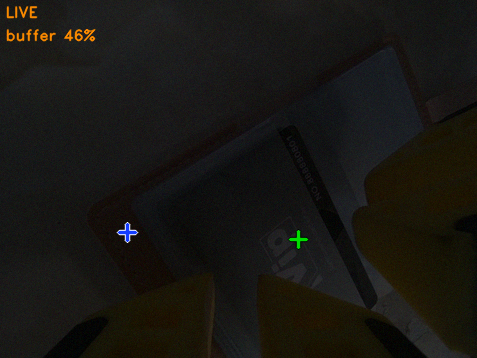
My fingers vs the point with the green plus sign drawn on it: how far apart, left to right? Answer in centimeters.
Approximately 2.3 centimeters right.

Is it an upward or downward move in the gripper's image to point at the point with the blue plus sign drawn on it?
The gripper should go up.

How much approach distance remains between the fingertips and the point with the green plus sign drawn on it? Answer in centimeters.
Roughly 1.9 centimeters.

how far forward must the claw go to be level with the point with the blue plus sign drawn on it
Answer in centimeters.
Roughly 0.6 centimeters ahead of the tips.

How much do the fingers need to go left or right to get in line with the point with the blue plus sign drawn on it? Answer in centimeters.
About 3.4 centimeters left.

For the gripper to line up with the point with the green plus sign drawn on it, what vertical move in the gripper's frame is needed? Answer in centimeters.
Should be 0.5 centimeters up.

